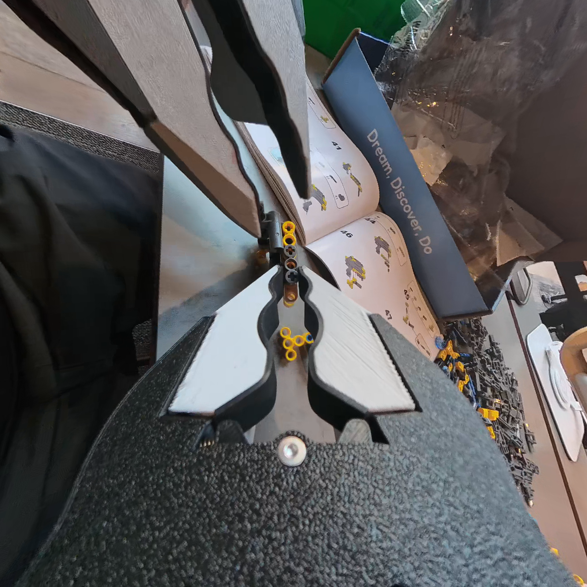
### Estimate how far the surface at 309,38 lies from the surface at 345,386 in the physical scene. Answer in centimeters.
40.2 cm

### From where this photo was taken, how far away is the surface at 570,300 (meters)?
1.381 m

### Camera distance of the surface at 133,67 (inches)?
2.9 in

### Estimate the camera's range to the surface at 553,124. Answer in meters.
0.250 m

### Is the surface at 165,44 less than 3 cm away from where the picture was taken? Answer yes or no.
No

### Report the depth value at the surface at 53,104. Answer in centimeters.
73.0 cm

